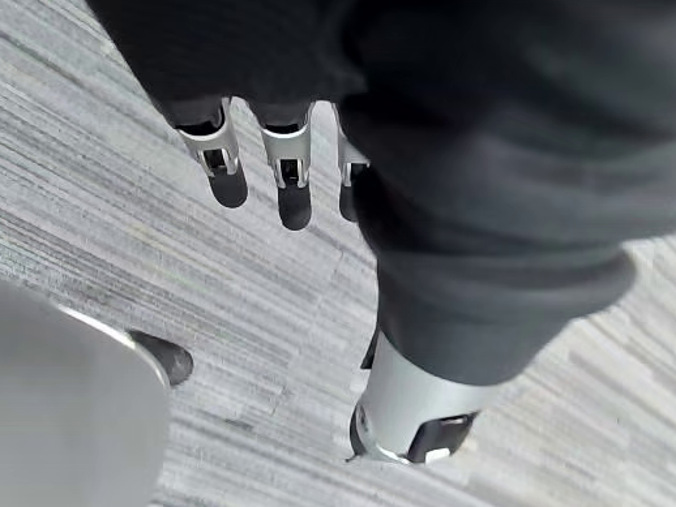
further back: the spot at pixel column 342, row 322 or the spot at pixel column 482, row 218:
the spot at pixel column 342, row 322
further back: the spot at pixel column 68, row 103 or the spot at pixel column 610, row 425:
the spot at pixel column 610, row 425
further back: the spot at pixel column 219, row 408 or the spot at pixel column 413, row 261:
the spot at pixel column 219, row 408
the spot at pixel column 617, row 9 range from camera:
4.7 centimetres
